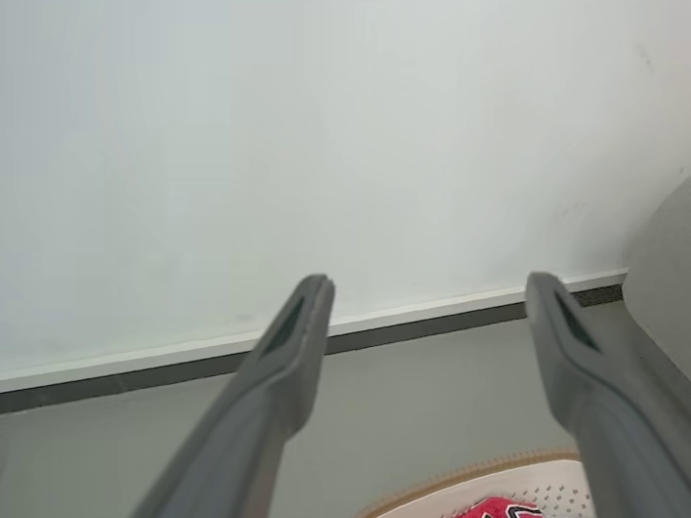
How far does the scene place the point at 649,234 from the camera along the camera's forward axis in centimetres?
58.8

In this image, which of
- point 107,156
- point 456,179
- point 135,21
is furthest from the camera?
point 456,179

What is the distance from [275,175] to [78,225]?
0.760 ft

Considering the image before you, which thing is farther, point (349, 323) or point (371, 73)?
point (349, 323)

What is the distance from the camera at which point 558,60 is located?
55.6cm

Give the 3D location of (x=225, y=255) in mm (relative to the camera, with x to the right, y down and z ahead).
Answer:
(-153, -5, 648)

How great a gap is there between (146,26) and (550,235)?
59.4 cm

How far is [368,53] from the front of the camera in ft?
1.731

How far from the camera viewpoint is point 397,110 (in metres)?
0.567

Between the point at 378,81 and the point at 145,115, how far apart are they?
25.5 centimetres

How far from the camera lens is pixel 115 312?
67.1 cm

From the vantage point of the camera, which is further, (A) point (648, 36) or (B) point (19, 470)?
(B) point (19, 470)

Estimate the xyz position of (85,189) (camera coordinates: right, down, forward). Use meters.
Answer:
(-0.288, -0.079, 0.574)

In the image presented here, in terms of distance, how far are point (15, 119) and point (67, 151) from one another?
0.174 feet

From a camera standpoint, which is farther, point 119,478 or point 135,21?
point 119,478

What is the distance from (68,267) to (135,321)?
0.109 m

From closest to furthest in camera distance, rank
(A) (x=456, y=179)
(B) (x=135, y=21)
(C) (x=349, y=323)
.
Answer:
(B) (x=135, y=21) < (A) (x=456, y=179) < (C) (x=349, y=323)

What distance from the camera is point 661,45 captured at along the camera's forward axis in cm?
56.0

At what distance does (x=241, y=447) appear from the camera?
72 mm

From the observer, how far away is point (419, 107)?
0.568 metres

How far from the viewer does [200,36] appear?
1.639ft

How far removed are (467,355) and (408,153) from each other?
34.4 cm

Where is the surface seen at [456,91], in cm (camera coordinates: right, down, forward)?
(13.6, -20.5, 56.4)
